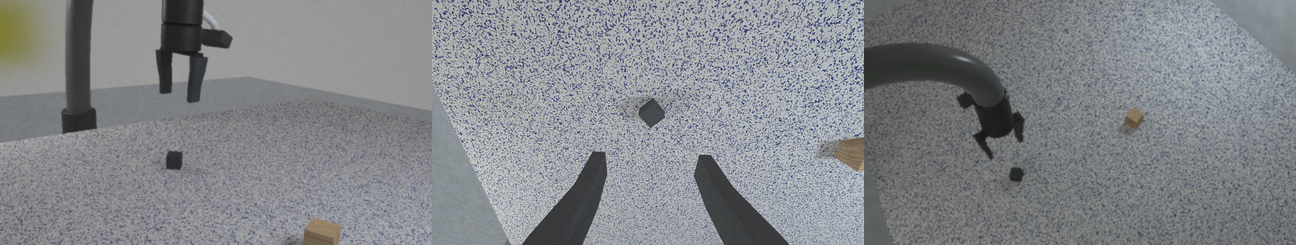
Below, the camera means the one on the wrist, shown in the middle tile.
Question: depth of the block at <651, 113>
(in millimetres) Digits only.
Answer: 213

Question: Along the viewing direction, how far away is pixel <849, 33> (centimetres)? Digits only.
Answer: 18.8

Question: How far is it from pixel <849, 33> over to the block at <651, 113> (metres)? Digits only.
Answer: 0.257

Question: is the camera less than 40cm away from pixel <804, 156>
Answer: Yes

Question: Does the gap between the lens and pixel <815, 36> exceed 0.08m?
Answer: Yes

